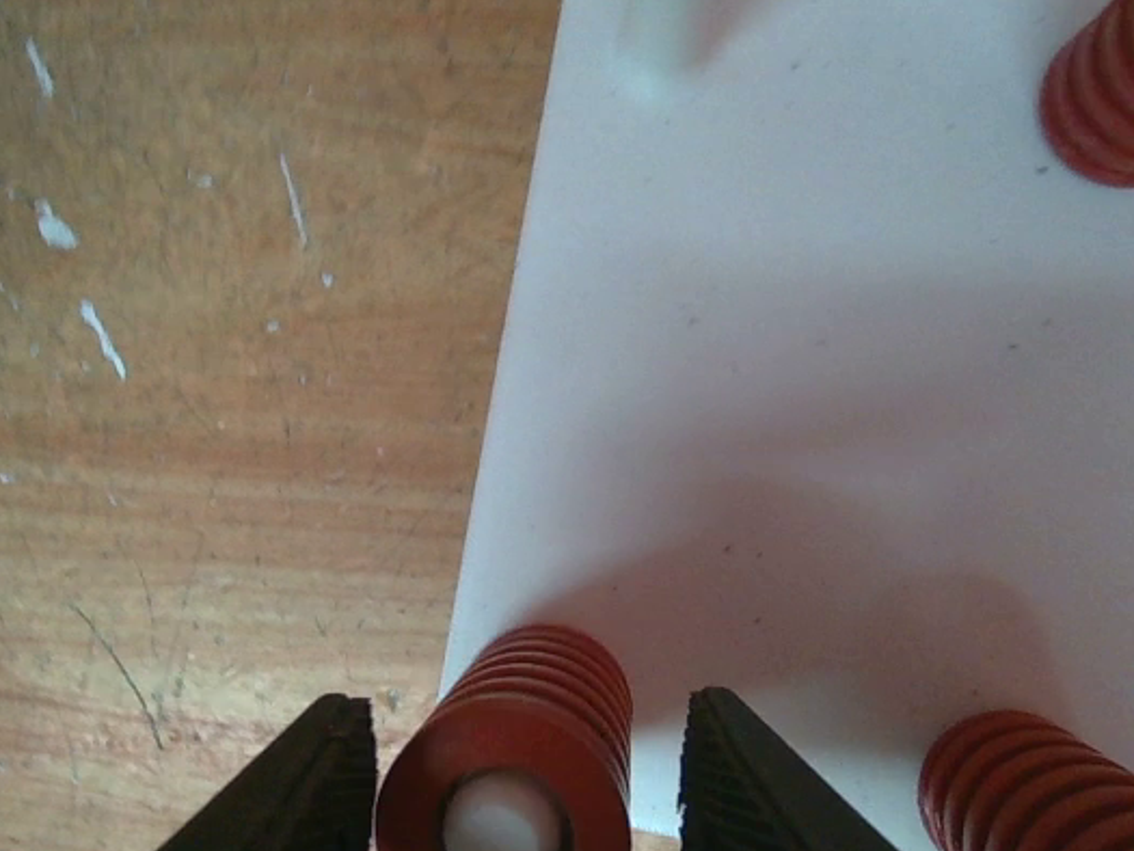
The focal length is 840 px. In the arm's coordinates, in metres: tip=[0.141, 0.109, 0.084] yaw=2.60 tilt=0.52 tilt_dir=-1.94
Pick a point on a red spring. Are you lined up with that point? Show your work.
Red spring: at (1132, 89)
Going straight down, the gripper lands at: (532, 732)
Offset right in the image ~ 0.085 m
Offset up in the image ~ 0.084 m
Image right, in the arm's axes = (cos(yaw), sin(yaw)) = (cos(2.60), sin(2.60)) = (-0.857, 0.516)
Image up, in the arm's axes = (-sin(yaw), cos(yaw)) = (-0.516, -0.857)
Move = offset right * image right + offset up * image up = 0.085 * (-0.857, 0.516) + 0.084 * (-0.516, -0.857) = (-0.116, -0.028) m
Target = tip + move = (0.141, 0.109) + (-0.116, -0.028) = (0.025, 0.081) m
Length of the move = sqrt((-0.116)**2 + (-0.028)**2) = 0.119 m
Lined up (within 0.02 m)? 0.119 >= 0.02, so no
